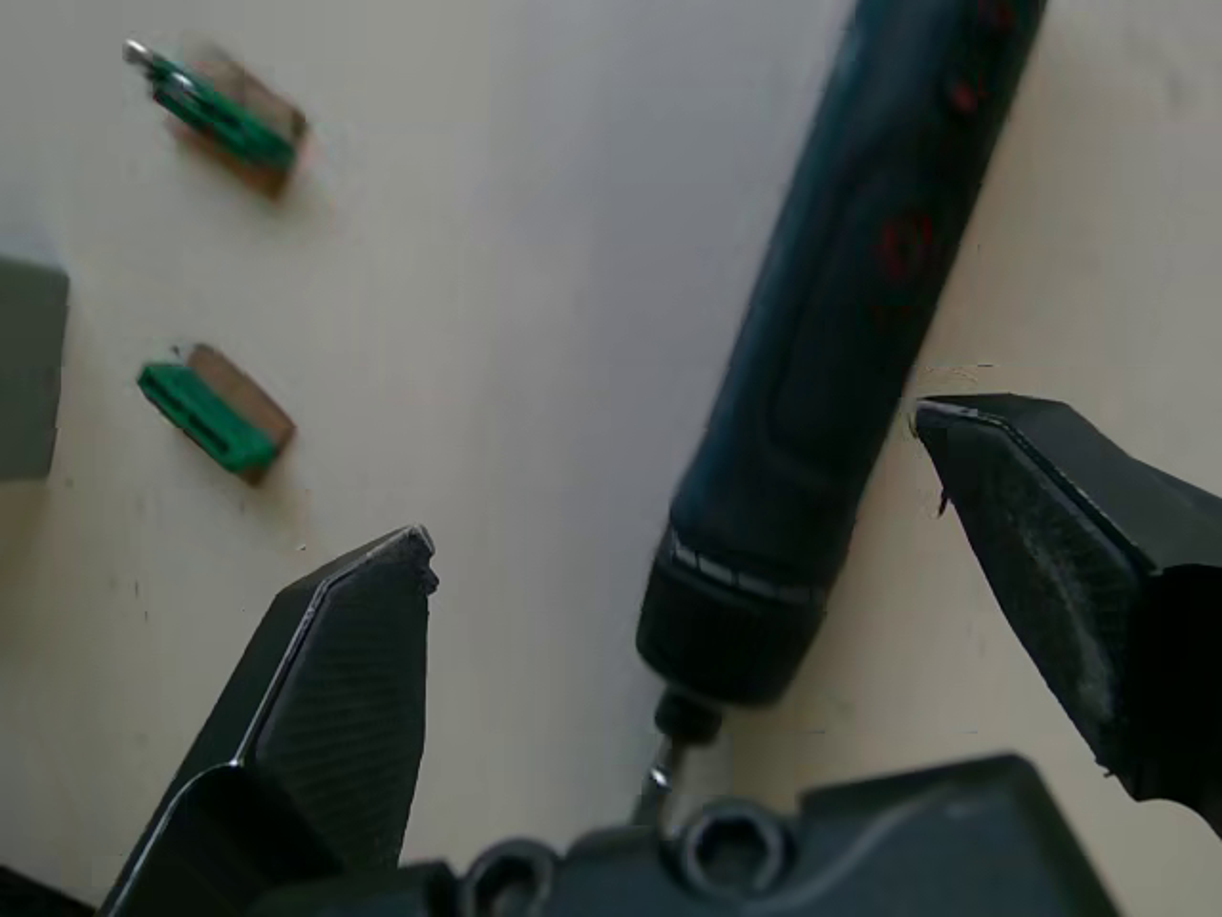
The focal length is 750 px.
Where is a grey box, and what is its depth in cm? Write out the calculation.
Pixel: (31, 287)
Opposite edges: (34, 264), (34, 478)
Apparent size = 478 - 264 = 214 px
Actual size ≈ 6.6 cm
Distance = focal length * actual size / apparent size = 750 * 6.6 / 214 = 23.1 cm
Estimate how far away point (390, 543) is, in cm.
10.2
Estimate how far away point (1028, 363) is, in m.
0.150
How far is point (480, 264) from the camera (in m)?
0.196
